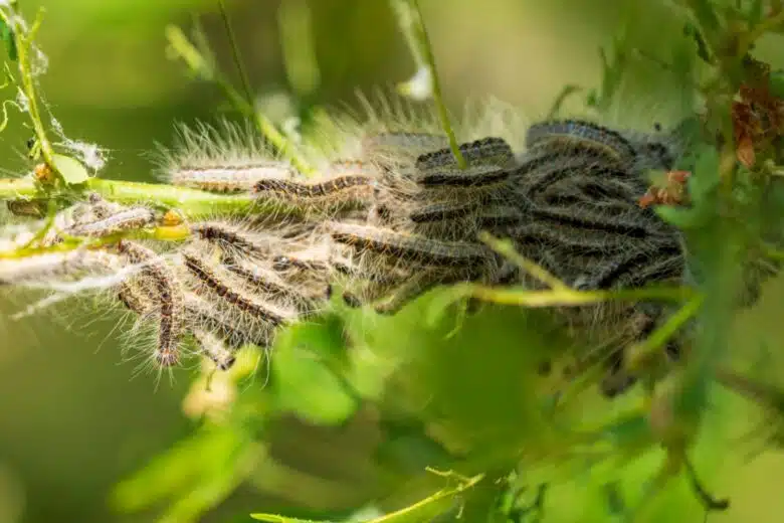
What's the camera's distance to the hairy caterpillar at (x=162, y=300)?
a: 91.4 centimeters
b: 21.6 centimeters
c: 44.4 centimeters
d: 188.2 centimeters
b: 21.6 centimeters
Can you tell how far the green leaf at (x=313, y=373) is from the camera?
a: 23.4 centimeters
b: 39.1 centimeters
a: 23.4 centimeters
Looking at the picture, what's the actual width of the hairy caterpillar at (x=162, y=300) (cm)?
0.5 centimeters
